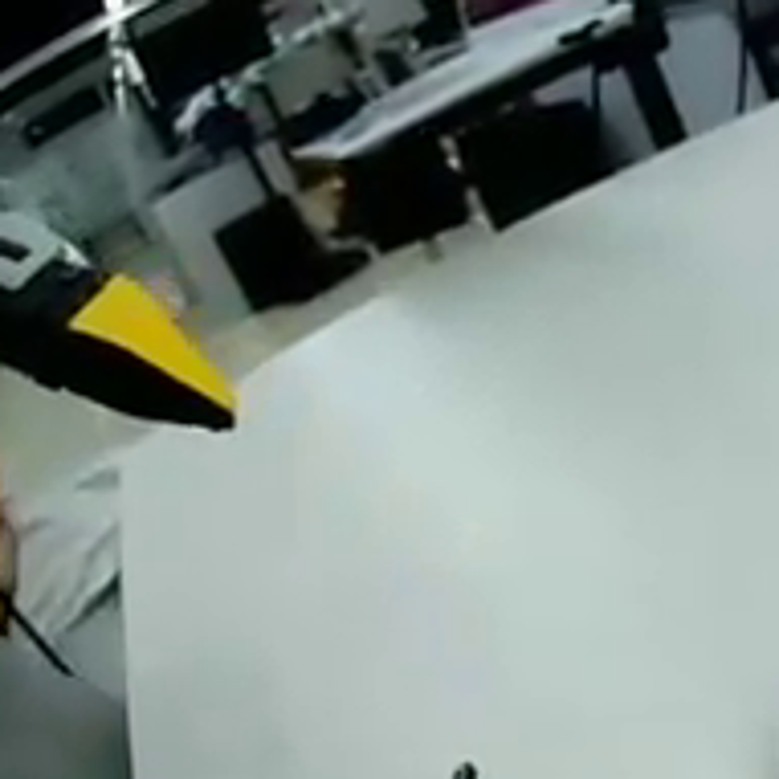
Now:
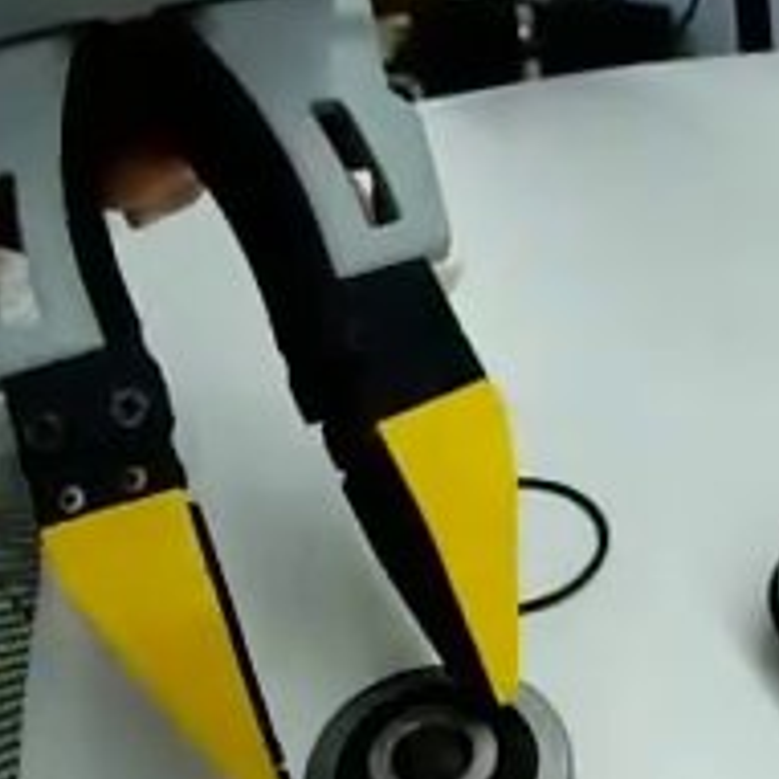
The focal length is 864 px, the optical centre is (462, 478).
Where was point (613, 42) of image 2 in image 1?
[538, 156]
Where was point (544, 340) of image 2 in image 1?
[535, 546]
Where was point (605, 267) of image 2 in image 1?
[575, 447]
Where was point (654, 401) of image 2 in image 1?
[648, 585]
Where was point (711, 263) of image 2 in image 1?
[672, 413]
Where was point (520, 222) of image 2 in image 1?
[487, 418]
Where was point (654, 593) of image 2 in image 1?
out of view
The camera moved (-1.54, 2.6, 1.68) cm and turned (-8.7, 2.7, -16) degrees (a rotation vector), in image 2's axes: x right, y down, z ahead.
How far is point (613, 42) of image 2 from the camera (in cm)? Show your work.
In image 1: (538, 156)
Lens distortion: too large to triangulate
Depth by eye ≈ 209.4 cm
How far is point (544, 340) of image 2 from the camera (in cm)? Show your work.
In image 1: (535, 546)
Lens distortion: small
With the camera's turn undone = (535, 546) rotated by (8.7, -2.7, 16) degrees = (491, 428)
Parallax in y = 428 - 340 = 88 px
Pixels from centre = 428 - 478 = -50 px
Depth = (focal length * move down - pixels from centre * move ahead) / parallax = (864 * 2.6 - (-50) * 1.68) / 88 = (2246.4 - (-84)) / 88 = 2330.4 / 88 = 26.5 cm
